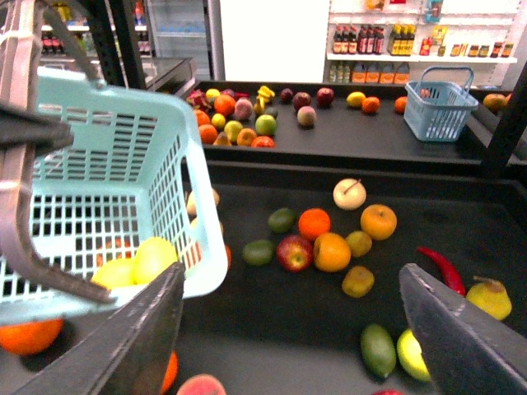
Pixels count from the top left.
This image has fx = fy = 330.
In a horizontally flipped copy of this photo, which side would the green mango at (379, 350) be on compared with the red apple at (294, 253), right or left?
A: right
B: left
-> B
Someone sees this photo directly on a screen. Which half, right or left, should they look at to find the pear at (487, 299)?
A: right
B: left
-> A
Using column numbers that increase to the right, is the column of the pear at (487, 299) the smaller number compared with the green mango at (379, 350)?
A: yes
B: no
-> B
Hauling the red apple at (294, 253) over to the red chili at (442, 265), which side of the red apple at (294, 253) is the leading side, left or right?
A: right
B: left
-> A
